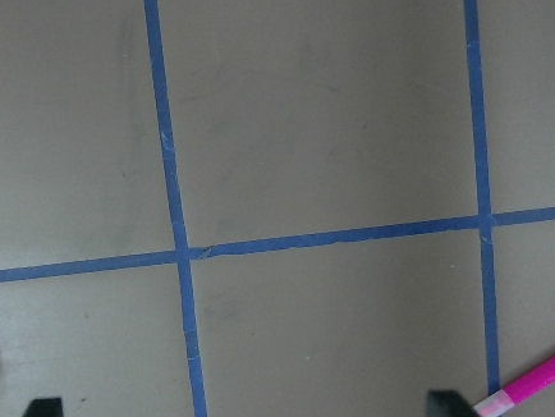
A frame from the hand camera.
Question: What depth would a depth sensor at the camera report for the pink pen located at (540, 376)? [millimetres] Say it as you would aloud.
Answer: Four hundred seventy-three millimetres

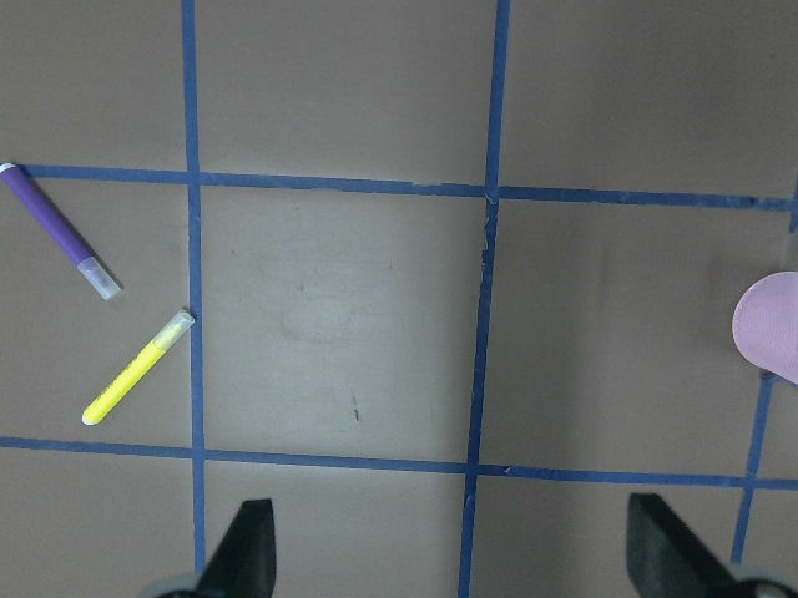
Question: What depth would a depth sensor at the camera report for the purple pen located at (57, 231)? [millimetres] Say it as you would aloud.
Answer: Four hundred sixty-eight millimetres

